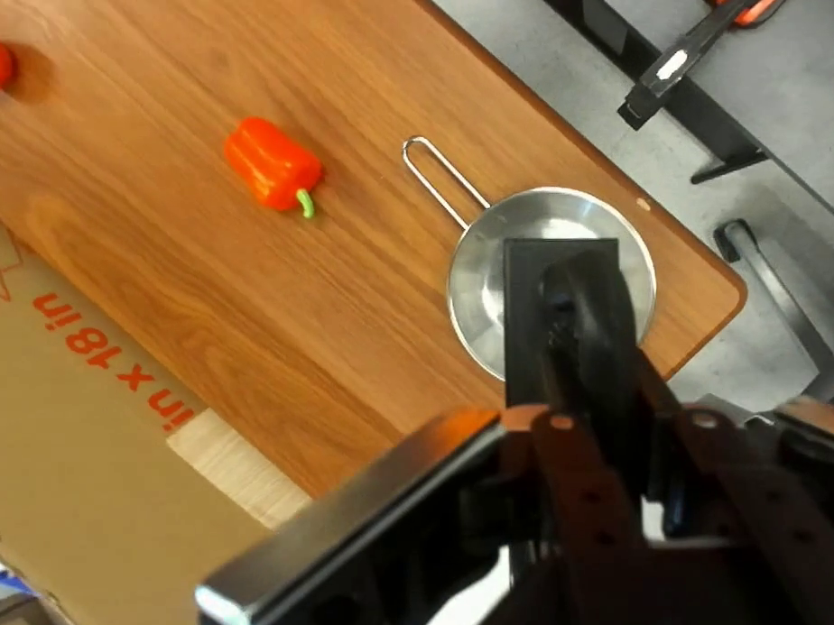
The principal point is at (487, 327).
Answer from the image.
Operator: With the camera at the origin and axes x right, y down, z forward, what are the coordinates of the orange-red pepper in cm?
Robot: [-13.8, -10.7, 43.7]
